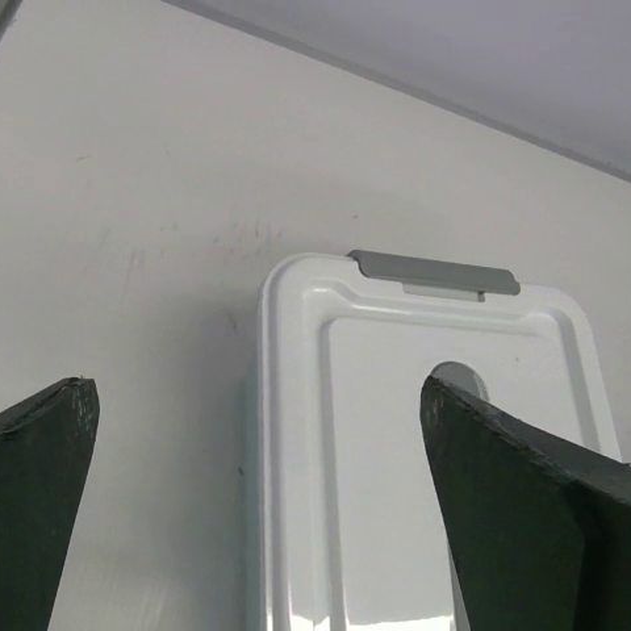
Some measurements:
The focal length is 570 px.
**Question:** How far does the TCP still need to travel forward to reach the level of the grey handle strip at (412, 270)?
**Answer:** 15.5 cm

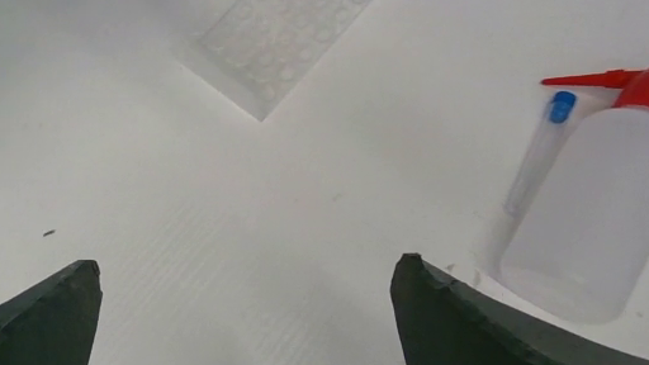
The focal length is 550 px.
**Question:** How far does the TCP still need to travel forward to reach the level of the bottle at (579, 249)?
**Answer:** 6.9 cm

